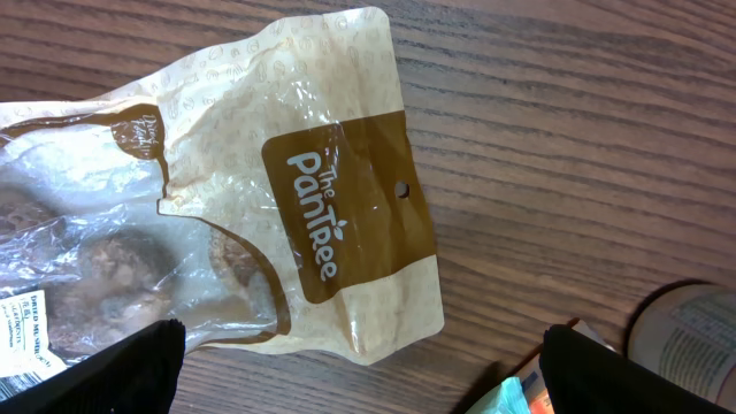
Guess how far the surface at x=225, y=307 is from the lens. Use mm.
Somewhere near 158 millimeters.

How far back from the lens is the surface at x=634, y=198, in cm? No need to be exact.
Its depth is about 18 centimeters.

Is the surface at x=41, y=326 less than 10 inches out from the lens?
yes

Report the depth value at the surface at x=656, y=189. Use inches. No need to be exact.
The camera is 7 inches from the surface at x=656, y=189.

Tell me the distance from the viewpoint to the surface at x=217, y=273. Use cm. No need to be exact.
Around 15 centimeters.

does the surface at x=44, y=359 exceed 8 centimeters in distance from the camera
yes

